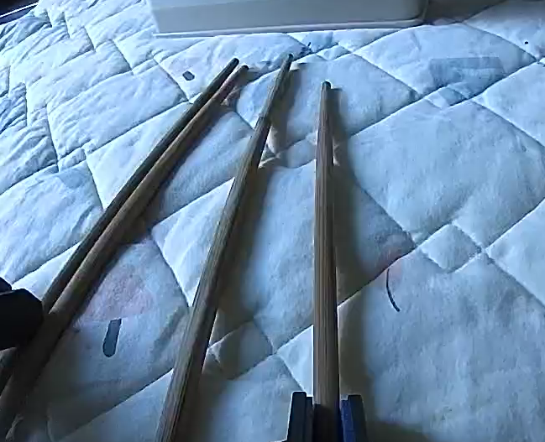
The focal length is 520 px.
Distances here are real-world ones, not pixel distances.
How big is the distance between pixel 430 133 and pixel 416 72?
0.183ft

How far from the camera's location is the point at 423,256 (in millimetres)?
165

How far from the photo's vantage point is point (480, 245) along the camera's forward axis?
0.533ft

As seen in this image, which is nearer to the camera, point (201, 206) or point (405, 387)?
point (405, 387)

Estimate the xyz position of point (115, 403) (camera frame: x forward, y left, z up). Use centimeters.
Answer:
(14.7, 4.9, -5.5)

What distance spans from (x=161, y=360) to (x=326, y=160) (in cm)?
10.1

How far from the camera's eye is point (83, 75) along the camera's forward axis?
0.344 metres

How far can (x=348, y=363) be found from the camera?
0.142 m

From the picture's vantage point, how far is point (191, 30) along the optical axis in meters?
0.347

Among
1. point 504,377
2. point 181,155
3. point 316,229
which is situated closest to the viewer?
point 504,377

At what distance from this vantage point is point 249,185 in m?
0.206

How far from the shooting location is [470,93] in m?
0.230

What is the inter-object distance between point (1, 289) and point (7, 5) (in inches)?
33.81

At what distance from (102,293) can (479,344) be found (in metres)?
0.130

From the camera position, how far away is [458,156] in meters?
0.197

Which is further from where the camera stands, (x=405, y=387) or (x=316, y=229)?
(x=316, y=229)

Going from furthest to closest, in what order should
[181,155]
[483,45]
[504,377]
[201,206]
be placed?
[483,45] → [181,155] → [201,206] → [504,377]

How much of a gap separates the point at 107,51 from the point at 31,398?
0.287 m

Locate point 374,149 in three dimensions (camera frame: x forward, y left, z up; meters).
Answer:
(0.211, -0.042, 0.030)

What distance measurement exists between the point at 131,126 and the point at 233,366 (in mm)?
167

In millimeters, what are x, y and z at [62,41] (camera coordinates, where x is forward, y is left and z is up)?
(429, 194, 168)

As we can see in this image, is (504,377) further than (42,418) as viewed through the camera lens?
No

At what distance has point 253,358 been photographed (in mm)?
150
